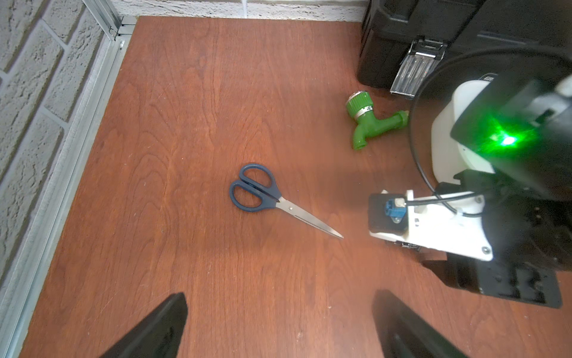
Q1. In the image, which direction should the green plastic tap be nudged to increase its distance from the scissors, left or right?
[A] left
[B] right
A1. [B]

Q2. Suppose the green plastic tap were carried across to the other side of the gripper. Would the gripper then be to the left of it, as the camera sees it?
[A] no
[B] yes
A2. [A]

